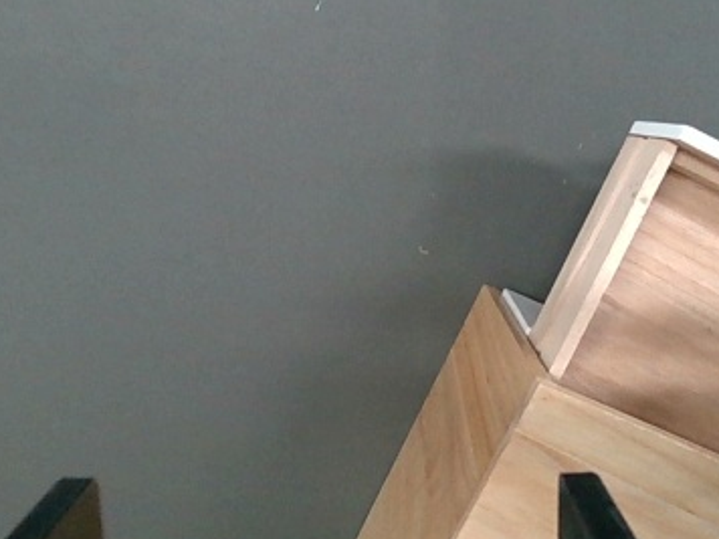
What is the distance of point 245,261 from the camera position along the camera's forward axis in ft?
2.079

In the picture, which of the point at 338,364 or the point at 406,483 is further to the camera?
the point at 338,364

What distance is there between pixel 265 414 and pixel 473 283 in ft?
0.675

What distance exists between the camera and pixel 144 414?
0.667 meters

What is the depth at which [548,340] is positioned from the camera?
48.5 centimetres

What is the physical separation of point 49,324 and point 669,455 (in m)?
0.480

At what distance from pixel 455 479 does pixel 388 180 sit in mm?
238

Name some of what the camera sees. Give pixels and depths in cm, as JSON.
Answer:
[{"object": "box", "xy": [497, 527], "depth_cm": 45.0}]

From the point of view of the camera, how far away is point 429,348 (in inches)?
25.59

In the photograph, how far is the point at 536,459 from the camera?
439 mm

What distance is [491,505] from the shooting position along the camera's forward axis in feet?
1.465

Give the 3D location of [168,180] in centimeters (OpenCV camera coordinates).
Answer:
(-15.0, -7.0, 61.8)

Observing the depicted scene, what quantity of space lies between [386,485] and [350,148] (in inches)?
11.14

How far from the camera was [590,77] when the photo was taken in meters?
0.595

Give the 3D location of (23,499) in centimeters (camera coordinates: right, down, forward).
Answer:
(-28.8, 19.7, 68.8)

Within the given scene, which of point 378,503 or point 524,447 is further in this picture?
point 378,503

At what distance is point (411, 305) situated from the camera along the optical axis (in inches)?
25.25

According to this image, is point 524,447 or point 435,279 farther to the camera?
point 435,279
